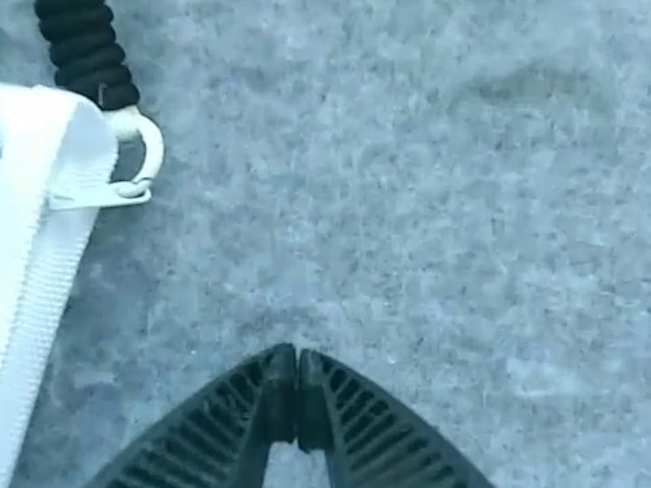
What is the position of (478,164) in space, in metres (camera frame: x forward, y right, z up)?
(0.154, 0.039, 0.020)

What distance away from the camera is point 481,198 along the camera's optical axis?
152 mm

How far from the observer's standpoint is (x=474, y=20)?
0.531ft

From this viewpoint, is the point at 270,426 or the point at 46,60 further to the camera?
the point at 46,60

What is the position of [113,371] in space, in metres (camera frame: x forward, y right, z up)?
(0.146, -0.050, -0.030)

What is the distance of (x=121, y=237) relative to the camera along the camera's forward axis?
0.153 metres

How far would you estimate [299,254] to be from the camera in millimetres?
150

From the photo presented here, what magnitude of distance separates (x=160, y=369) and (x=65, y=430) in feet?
0.083

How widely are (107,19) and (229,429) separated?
0.356ft

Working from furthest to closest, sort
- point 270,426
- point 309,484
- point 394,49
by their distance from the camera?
point 394,49, point 309,484, point 270,426

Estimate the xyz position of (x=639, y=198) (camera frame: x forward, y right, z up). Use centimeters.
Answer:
(15.0, 7.8, 1.1)

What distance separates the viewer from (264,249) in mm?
151

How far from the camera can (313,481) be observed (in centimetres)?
13.9

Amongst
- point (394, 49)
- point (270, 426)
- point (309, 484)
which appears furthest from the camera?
point (394, 49)

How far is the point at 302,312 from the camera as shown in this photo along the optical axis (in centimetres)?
14.7

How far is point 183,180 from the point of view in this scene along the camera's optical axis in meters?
0.155

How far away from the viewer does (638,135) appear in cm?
15.4

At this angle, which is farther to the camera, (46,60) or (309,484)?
(46,60)

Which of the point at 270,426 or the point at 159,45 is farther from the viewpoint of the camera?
the point at 159,45

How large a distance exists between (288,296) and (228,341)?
0.018 m

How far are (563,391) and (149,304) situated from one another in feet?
0.330

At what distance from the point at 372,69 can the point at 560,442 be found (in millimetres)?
103

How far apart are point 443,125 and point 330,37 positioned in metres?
0.038
